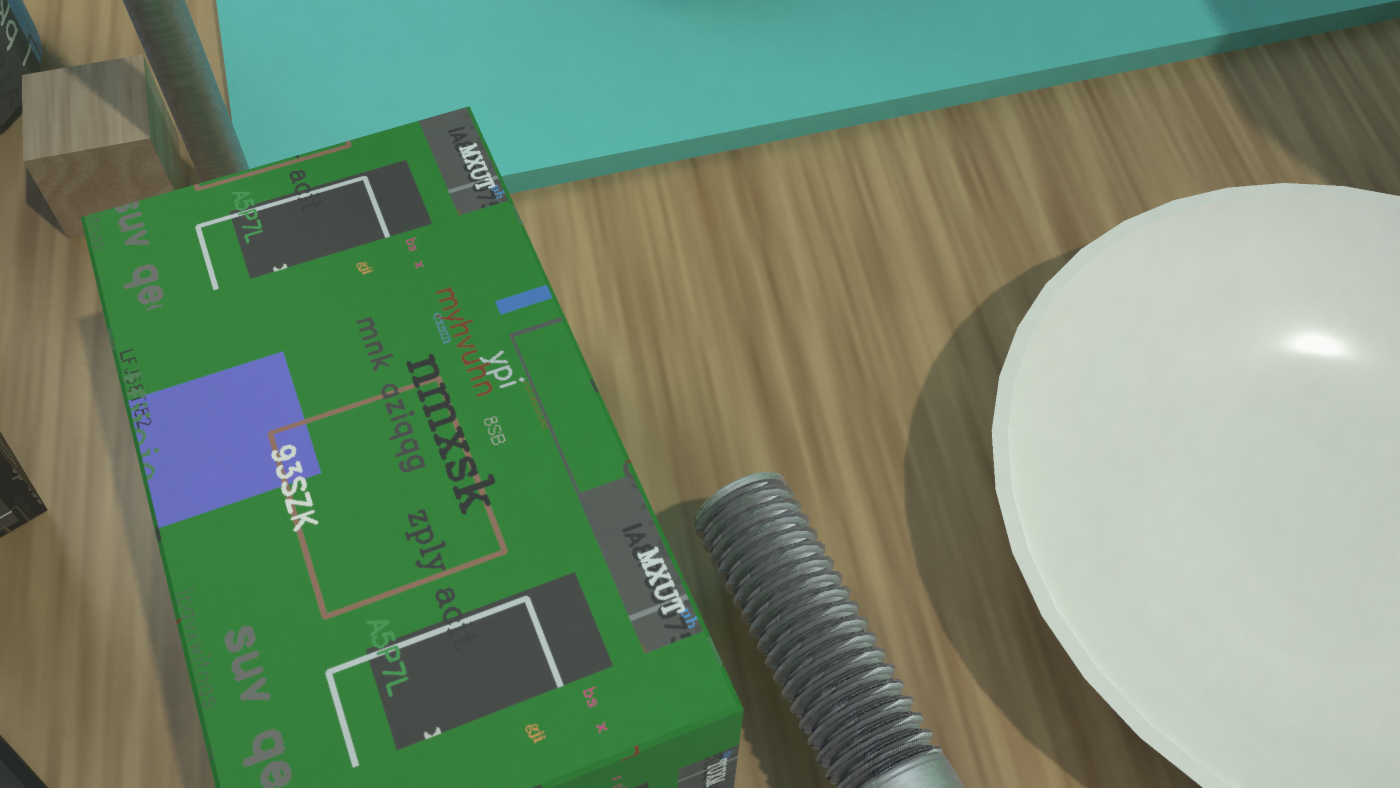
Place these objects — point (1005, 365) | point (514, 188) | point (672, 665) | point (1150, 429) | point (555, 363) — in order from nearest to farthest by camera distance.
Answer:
point (672, 665) < point (555, 363) < point (1005, 365) < point (1150, 429) < point (514, 188)

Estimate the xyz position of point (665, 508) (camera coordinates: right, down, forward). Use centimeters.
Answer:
(-0.7, 2.4, 28.5)

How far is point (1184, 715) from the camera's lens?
25.0 cm

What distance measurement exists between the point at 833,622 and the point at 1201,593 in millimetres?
84

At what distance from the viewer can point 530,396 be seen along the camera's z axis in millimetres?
221

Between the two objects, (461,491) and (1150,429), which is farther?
(1150,429)

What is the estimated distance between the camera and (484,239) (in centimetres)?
23.8

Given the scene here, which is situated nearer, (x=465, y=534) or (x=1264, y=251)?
(x=465, y=534)

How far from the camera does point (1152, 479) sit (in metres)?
0.29

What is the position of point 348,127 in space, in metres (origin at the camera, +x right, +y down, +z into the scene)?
(-0.084, -0.064, 0.331)

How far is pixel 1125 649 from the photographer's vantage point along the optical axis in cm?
25.8

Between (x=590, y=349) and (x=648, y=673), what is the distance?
0.399ft

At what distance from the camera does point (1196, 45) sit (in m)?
0.35

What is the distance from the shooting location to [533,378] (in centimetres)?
22.3

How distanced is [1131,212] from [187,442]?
0.22 meters

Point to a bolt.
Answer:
[817, 639]

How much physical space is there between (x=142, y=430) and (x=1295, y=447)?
0.23 meters

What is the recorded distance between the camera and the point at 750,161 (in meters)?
0.34
